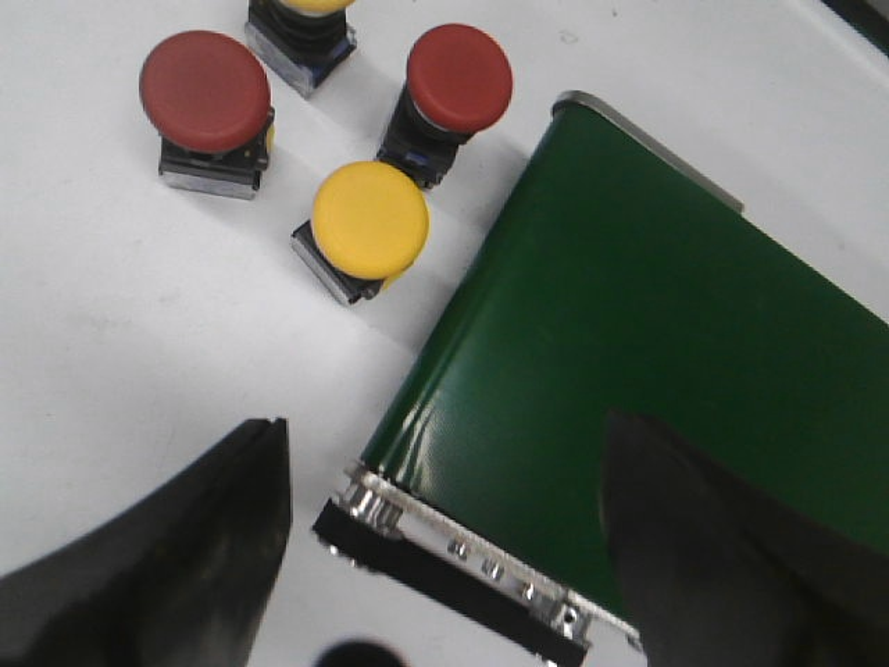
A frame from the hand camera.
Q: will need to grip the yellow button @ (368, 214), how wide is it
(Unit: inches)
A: roughly 1.5 inches
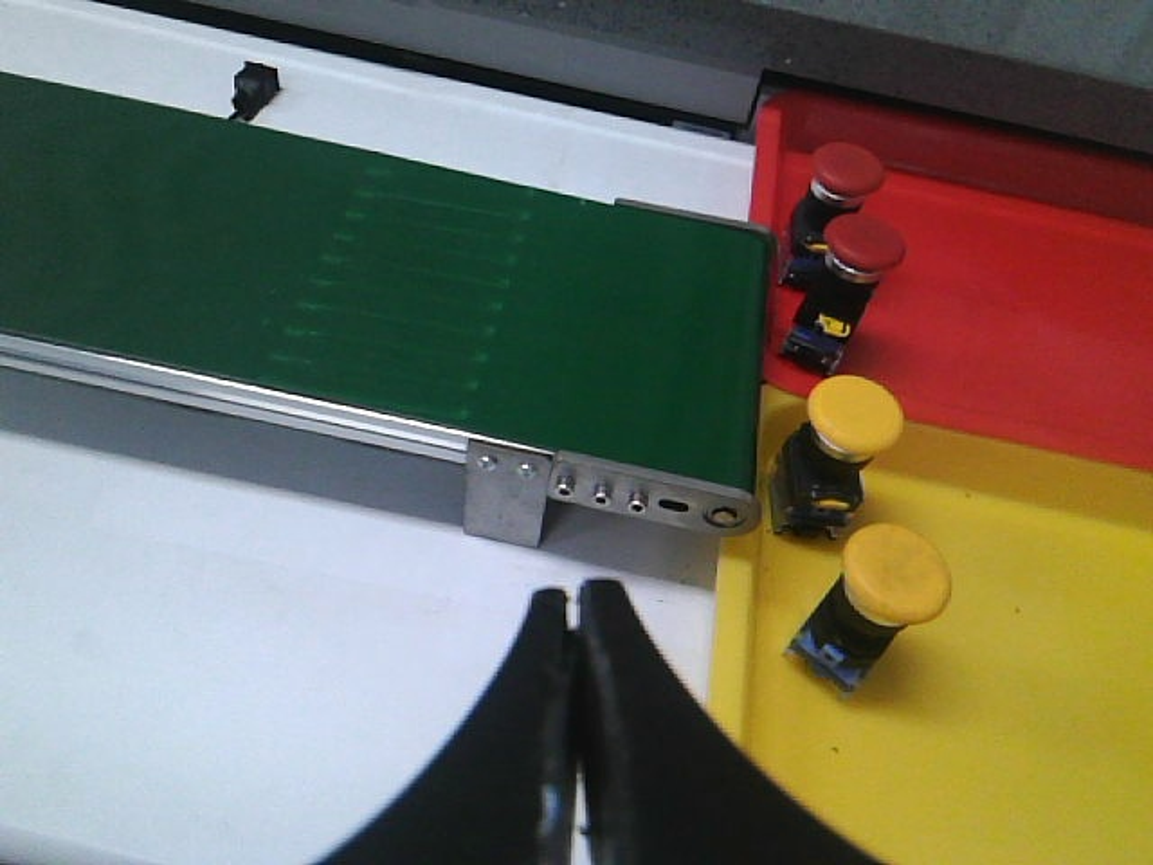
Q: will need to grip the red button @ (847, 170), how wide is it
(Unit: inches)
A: roughly 1.4 inches
